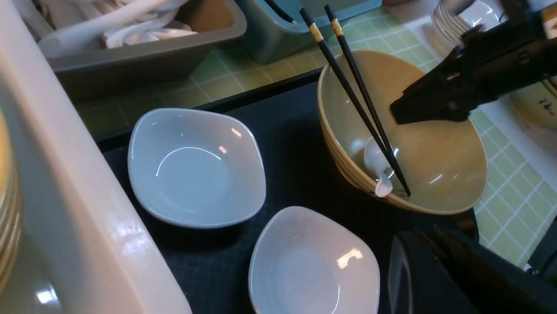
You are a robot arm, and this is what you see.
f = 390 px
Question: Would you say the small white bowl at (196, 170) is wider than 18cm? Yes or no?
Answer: No

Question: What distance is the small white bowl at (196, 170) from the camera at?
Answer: 39.2cm

